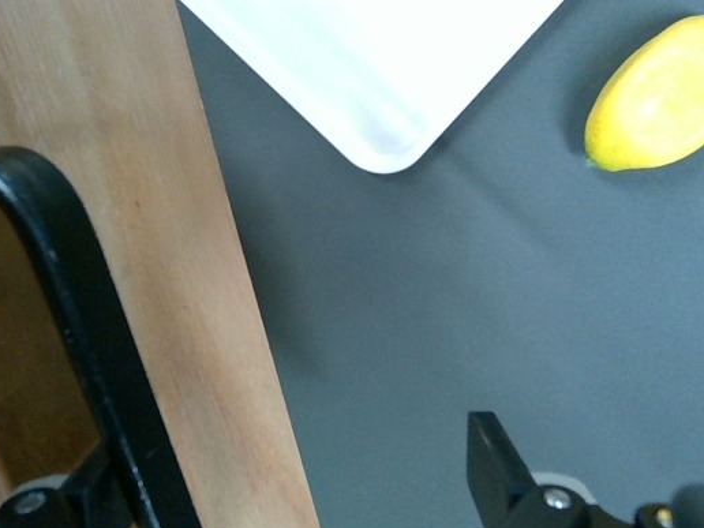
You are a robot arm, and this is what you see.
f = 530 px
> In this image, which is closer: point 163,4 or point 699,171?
point 163,4
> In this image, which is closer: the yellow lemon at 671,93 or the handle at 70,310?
handle
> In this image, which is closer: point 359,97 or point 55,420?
point 55,420
